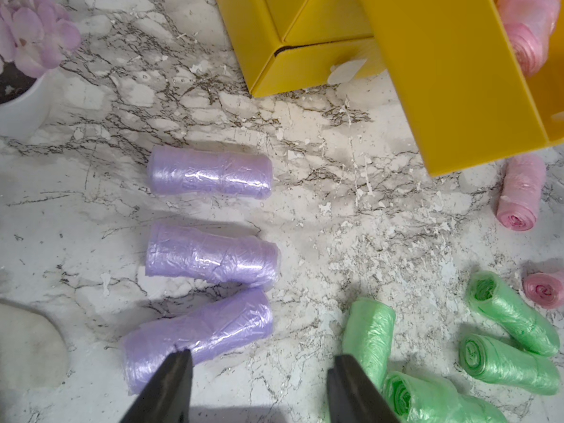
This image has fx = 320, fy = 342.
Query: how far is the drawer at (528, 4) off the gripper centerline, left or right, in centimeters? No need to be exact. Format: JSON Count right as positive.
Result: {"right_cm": 17}
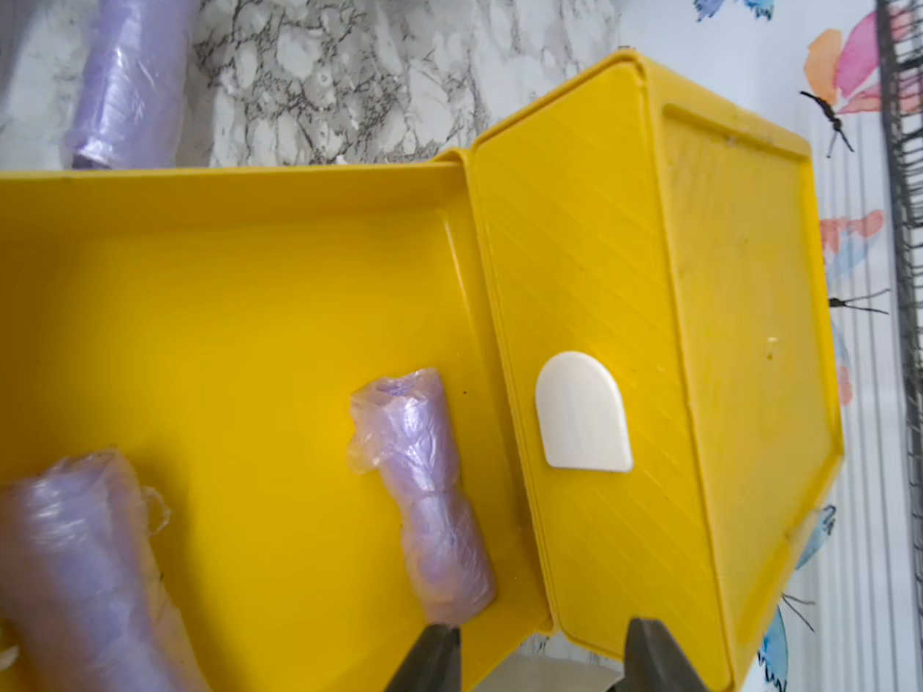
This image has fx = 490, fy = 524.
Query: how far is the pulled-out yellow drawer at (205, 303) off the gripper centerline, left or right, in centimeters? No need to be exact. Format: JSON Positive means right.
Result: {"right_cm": -12}
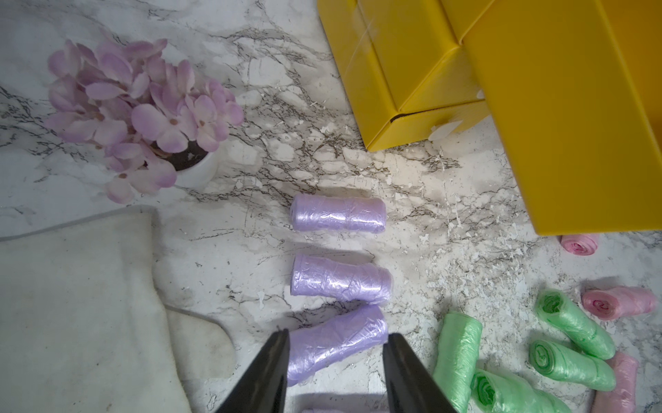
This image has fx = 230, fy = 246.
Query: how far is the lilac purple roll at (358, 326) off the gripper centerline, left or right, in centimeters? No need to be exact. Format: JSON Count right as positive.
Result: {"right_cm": 2}
